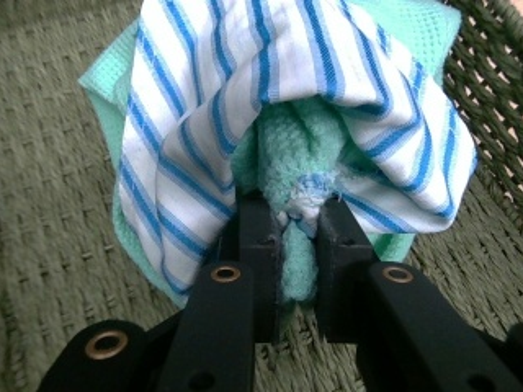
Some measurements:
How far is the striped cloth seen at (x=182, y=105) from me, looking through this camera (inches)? 3.8 in
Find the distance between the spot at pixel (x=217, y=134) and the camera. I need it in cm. 8.1 cm
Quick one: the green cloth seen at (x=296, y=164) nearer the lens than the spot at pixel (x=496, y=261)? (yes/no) yes
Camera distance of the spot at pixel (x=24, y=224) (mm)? 177 mm
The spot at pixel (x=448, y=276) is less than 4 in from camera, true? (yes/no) no
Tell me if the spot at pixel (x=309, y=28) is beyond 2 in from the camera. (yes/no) yes
